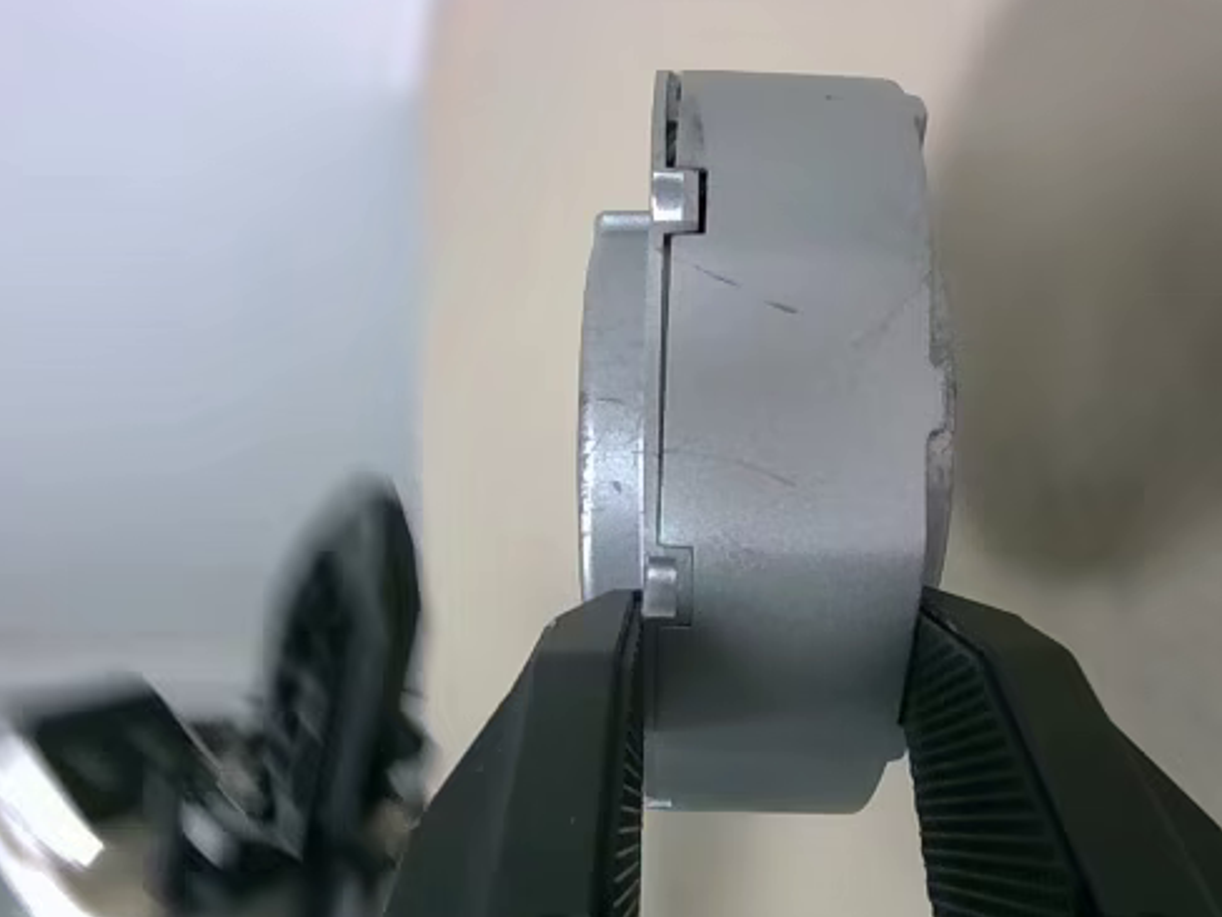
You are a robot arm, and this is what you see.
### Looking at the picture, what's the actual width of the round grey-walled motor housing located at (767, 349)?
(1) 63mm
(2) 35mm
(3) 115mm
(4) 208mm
2

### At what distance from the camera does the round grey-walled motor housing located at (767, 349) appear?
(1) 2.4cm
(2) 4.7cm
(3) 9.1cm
3

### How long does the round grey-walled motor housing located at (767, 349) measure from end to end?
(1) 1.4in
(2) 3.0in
2

